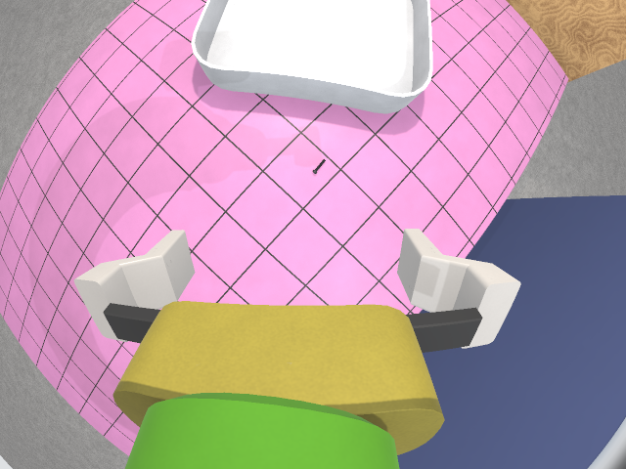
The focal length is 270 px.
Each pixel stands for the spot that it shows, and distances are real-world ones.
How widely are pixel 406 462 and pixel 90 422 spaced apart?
0.59m

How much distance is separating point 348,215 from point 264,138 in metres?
0.12

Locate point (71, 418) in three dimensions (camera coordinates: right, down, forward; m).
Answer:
(-1.371, 1.048, 0.856)

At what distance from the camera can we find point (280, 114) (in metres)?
0.26

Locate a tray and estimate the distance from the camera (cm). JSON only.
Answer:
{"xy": [319, 48], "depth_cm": 25.7}

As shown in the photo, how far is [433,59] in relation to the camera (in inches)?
10.69

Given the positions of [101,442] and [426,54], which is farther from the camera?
[101,442]

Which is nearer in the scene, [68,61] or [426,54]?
[426,54]

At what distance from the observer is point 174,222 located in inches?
10.33

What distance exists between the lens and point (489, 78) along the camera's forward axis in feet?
0.92

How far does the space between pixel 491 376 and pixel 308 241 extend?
47.6 cm

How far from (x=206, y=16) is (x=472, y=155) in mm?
343

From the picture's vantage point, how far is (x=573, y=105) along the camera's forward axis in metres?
0.96

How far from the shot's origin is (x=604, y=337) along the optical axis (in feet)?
0.80

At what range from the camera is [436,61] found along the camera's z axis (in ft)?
0.89

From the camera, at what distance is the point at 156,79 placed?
247mm

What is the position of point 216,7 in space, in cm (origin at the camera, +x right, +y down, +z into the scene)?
(-10.9, -25.8, 22.1)
